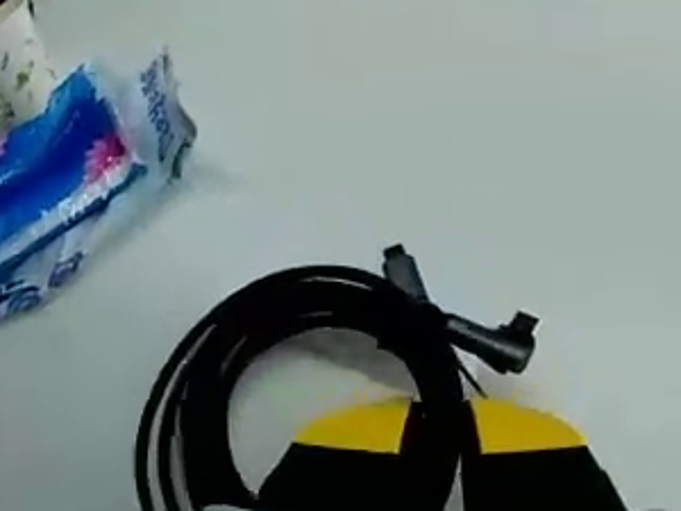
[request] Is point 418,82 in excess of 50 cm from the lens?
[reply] No
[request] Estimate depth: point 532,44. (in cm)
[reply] Approx. 22.5 cm
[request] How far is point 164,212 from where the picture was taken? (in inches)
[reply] Approx. 8.6 in
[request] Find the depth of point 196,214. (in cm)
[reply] Approx. 21.4 cm
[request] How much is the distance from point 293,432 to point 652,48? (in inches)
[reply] Approx. 10.1 in
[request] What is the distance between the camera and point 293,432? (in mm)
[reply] Approx. 154 mm
